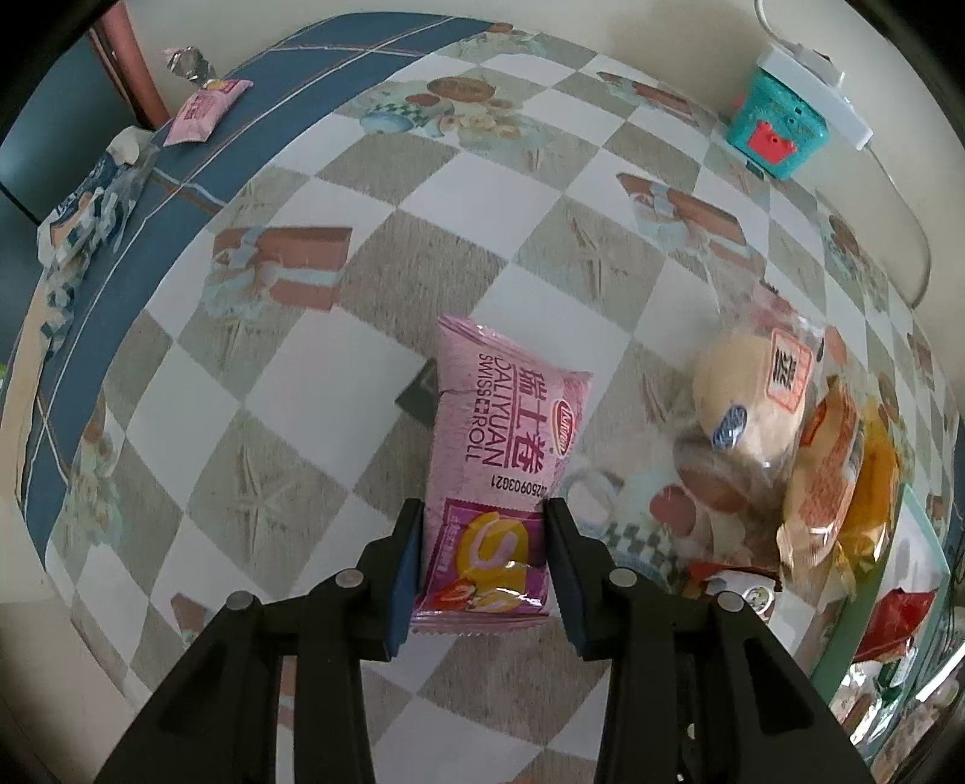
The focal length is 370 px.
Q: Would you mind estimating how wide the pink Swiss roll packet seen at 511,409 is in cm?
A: 3.8 cm
